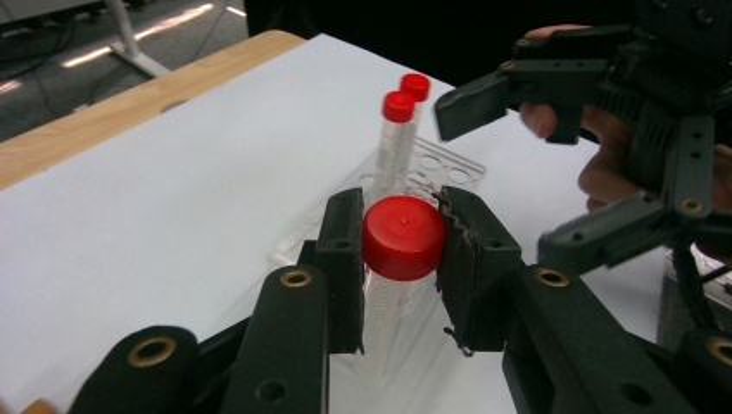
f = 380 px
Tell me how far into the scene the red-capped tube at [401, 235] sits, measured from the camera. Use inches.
3.3 inches
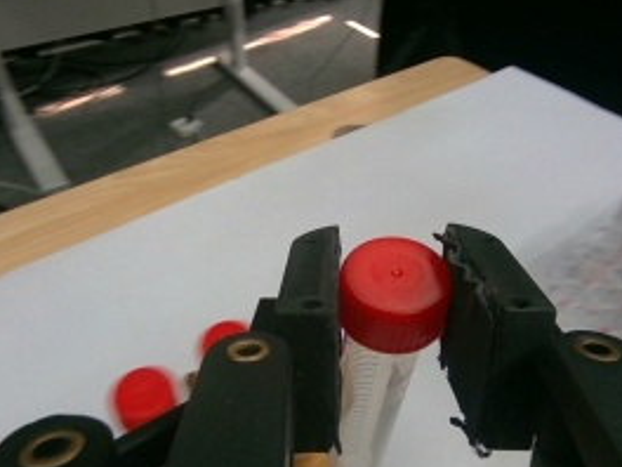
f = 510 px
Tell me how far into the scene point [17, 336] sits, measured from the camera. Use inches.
13.3 inches
